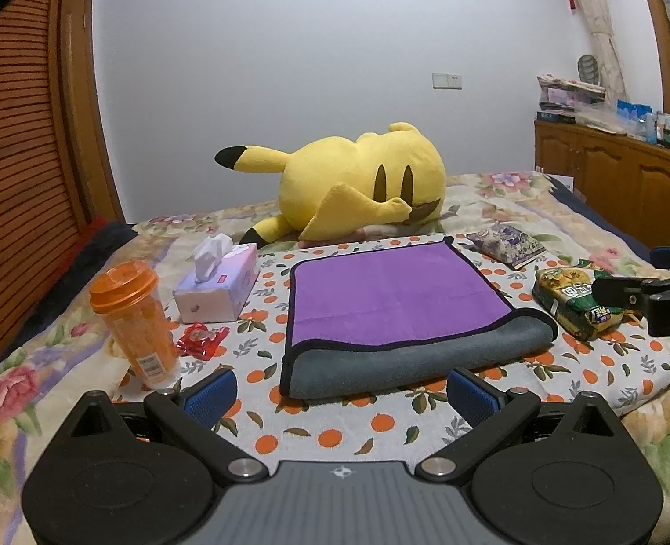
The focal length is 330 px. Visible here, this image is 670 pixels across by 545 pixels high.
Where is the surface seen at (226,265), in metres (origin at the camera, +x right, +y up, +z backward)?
(-0.159, 0.011, -0.462)

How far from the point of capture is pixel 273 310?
0.446 m

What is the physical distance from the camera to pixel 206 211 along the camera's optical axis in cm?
173.5

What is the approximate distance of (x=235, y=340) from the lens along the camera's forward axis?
0.393 m

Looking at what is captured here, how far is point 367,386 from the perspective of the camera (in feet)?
0.947

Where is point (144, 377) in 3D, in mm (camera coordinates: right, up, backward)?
(-216, -114, -311)

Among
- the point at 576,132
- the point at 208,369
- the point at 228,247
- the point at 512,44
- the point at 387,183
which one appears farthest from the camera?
the point at 512,44

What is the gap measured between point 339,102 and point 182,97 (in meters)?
0.850

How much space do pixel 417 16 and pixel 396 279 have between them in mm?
1667

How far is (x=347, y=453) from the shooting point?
235mm

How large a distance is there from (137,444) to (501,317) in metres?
0.371

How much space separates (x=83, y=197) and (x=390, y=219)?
841 millimetres

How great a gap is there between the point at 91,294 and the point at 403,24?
5.995 ft

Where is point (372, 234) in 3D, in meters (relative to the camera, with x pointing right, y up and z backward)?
(0.082, 0.083, -0.706)

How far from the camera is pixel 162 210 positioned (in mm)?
1711

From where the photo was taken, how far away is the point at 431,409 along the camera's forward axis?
265 millimetres

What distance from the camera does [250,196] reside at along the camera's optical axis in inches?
68.04

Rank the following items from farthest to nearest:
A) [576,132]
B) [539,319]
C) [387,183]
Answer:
1. [576,132]
2. [387,183]
3. [539,319]

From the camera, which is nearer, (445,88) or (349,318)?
(349,318)

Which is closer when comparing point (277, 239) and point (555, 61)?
point (277, 239)

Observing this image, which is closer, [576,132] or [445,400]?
[445,400]

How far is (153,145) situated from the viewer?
153.7 cm

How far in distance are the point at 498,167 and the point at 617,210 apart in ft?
2.599
